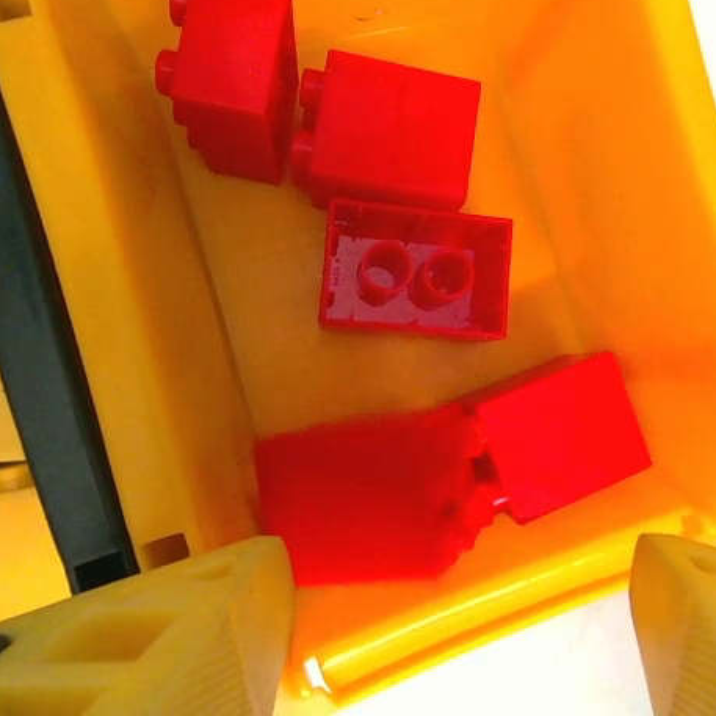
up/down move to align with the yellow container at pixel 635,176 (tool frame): Up by 46 millimeters
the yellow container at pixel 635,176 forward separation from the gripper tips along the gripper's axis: 69 millimeters
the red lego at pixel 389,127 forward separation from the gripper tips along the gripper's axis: 85 millimeters
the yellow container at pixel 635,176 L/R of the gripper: Right
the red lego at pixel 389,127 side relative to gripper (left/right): Left
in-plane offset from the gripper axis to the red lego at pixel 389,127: Left by 17 millimeters, up by 54 millimeters
